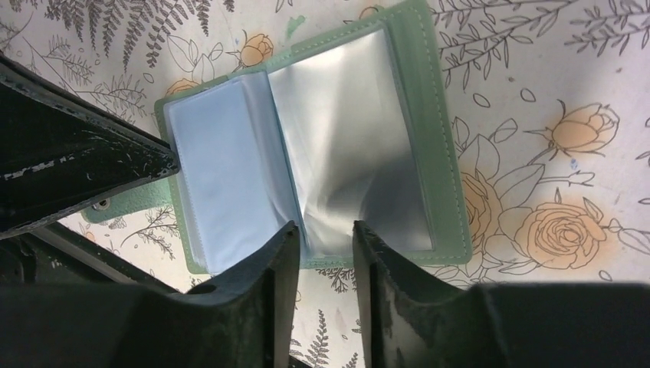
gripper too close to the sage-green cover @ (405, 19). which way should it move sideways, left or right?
left

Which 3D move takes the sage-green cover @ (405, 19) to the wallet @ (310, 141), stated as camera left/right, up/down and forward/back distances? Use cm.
left by 3.9 centimeters, down by 4.6 centimeters, forward by 2.1 centimeters

